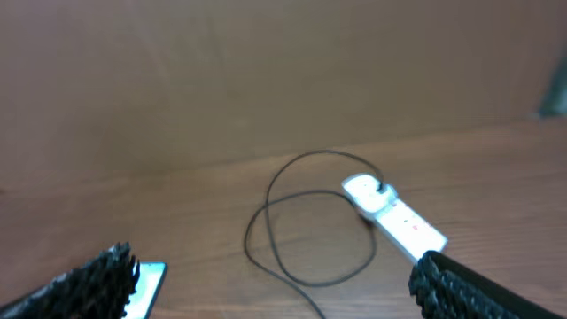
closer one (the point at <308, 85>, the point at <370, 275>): the point at <370, 275>
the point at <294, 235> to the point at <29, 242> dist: 0.67 meters
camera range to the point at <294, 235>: 0.55 meters
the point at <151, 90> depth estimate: 0.66 meters
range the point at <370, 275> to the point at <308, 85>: 0.40 meters
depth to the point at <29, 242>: 0.71 meters
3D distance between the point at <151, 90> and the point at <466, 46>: 0.67 meters
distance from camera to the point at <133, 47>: 0.60 meters
